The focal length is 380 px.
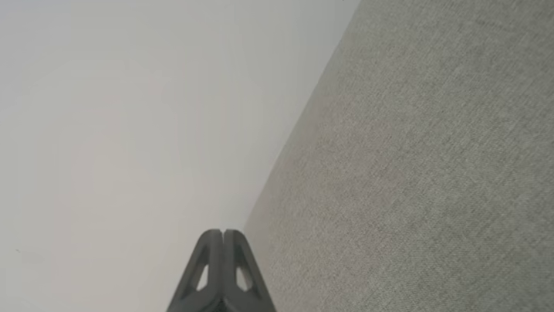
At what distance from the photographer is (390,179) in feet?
0.791

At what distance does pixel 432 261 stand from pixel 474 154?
2.13 inches

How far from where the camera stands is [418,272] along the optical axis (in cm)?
20.0

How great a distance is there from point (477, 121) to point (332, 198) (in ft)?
0.404

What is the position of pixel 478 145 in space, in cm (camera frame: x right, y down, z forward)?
(9.2, -0.4, 19.0)

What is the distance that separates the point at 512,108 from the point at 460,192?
0.139 ft

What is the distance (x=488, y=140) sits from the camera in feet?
0.612

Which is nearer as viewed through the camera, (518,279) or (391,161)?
(518,279)

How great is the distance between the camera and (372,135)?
10.79 inches

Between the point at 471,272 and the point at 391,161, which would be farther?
the point at 391,161

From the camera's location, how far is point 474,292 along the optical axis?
171 mm

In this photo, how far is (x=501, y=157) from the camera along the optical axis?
0.177 meters

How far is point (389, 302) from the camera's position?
211 mm

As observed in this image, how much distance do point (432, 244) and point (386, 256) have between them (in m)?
0.032

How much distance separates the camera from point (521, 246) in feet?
0.522

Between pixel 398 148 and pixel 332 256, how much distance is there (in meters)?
0.086

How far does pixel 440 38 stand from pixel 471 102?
5.8cm

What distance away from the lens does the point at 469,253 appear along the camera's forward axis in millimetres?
178

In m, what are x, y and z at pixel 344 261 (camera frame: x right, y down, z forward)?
(0.044, 0.070, 0.257)

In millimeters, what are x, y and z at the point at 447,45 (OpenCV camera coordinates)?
(95, -62, 232)
